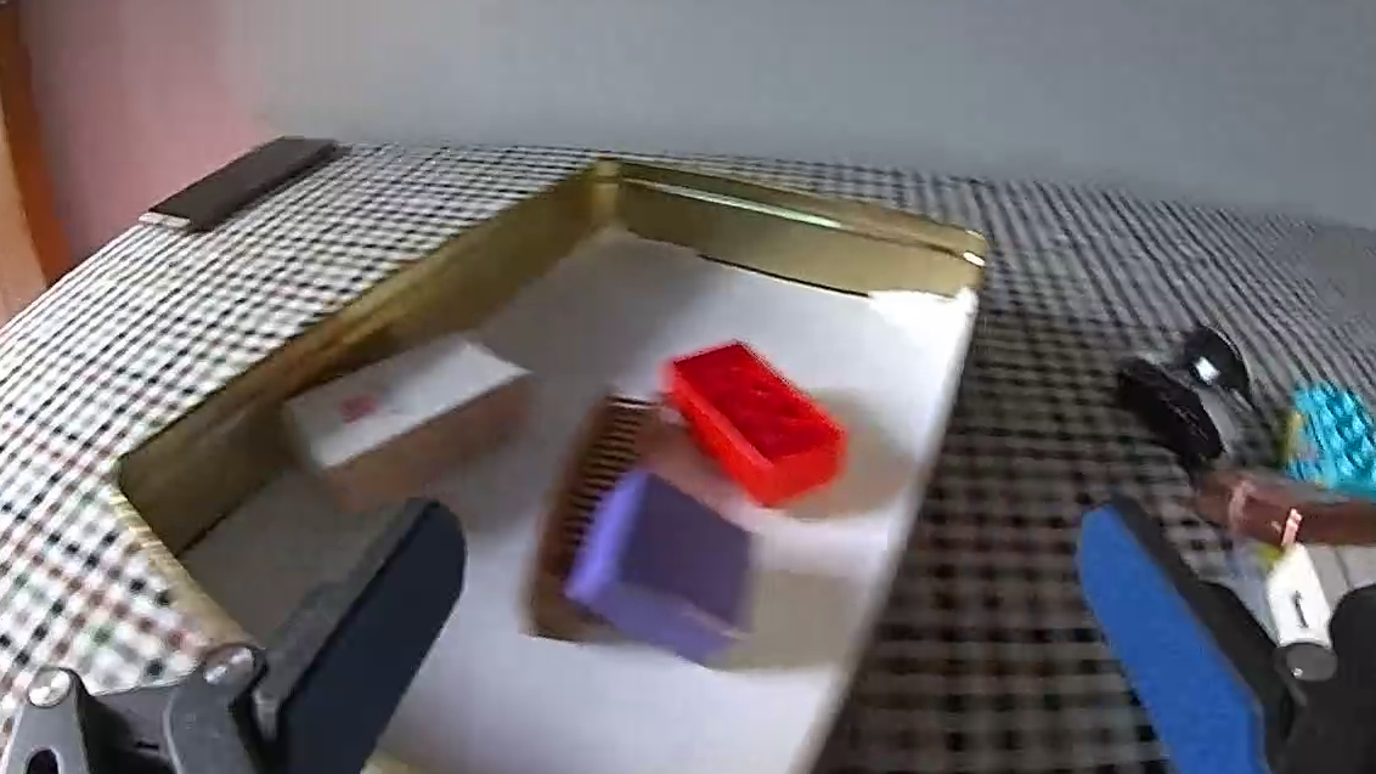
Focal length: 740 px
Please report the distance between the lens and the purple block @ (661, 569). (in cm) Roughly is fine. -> 16 cm or so.
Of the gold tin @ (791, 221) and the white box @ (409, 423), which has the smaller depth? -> The white box is closer.
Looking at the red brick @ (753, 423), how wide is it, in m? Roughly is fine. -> Somewhere near 0.04 m.
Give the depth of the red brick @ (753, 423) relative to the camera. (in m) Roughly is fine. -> Around 0.23 m.
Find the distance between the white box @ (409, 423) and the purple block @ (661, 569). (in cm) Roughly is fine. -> About 10 cm apart.
